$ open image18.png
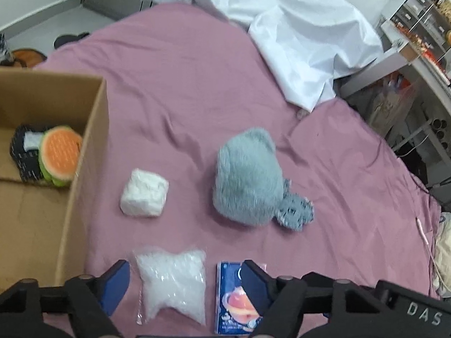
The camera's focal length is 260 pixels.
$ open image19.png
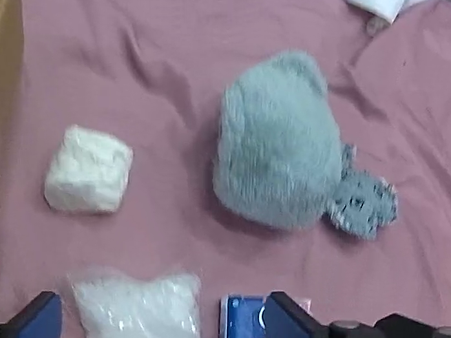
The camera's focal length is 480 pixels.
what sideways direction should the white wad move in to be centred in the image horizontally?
right

